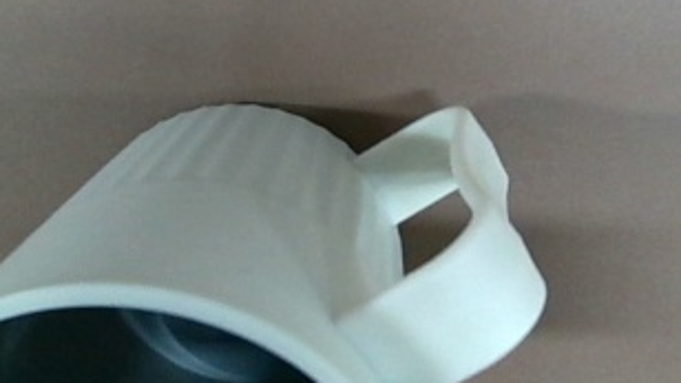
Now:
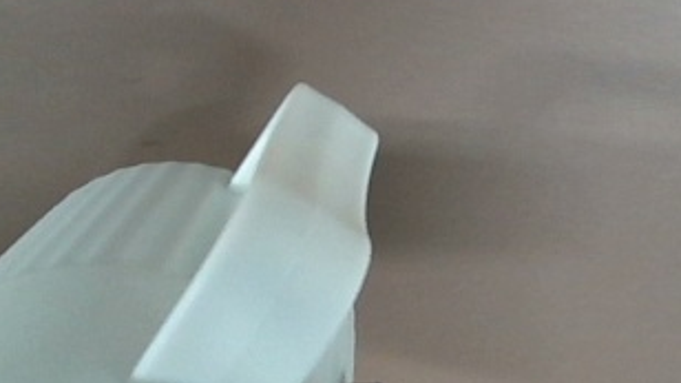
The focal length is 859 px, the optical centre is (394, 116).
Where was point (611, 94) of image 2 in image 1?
[498, 141]
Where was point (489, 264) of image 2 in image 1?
hidden
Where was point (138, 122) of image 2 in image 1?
out of view
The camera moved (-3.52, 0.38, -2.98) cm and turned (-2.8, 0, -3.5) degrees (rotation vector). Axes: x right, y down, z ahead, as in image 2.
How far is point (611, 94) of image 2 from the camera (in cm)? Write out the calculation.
In image 1: (498, 141)
Lens distortion: small
Without the rotation = (498, 141) rotated by (2.8, 0, 3.5) degrees = (498, 105)
Disparity in x = 498 - 611 = -113 px
Pixels from centre = 498 - 394 = 104 px
Depth = (focal length * move right - pixels from centre * move ahead) / disparity = (859 * (-3.52) - 104 * (-2.98)) / (-113) = (-3023.68 - (-309.92)) / (-113) = -2713.76 / (-113) = 24.0 cm
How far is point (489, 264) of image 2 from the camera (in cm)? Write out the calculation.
In image 1: hidden, so can't triangulate
Depth ~ 25.6 cm
